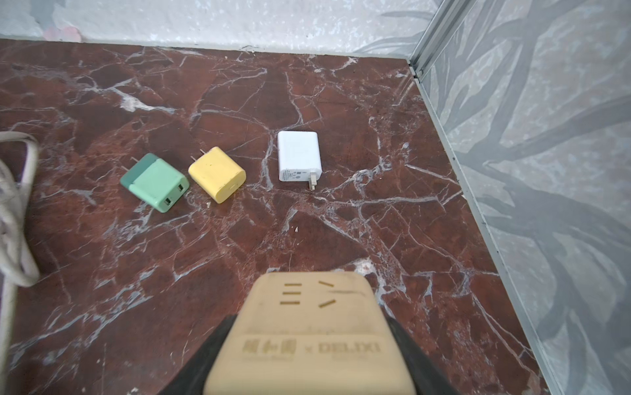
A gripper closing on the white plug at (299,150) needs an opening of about 1.9 inches.
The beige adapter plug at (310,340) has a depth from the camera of 2.6 inches.
